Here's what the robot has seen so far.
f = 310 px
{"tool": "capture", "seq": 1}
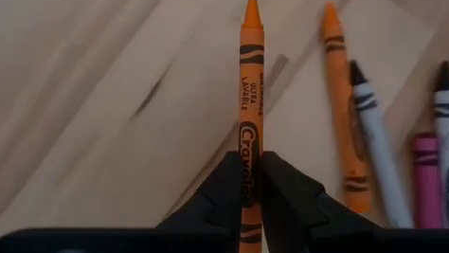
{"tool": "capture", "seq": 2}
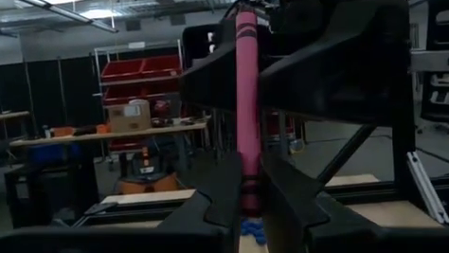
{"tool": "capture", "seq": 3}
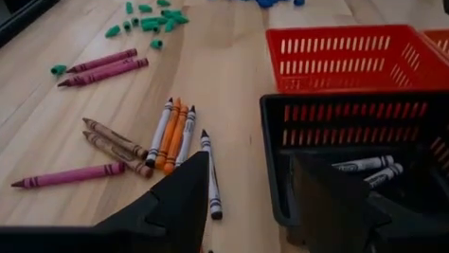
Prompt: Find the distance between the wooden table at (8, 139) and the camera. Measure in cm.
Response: ~30.4 cm

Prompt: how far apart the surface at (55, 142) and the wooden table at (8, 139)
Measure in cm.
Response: ~5.1 cm

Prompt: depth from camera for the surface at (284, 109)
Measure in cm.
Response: ~24.8 cm

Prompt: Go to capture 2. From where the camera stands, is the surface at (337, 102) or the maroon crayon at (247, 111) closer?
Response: the maroon crayon at (247, 111)

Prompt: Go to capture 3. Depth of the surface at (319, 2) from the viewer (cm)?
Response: ~51.2 cm

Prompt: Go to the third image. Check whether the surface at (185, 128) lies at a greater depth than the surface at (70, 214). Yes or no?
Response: yes

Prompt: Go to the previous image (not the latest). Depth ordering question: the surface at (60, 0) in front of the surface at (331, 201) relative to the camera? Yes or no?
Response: no

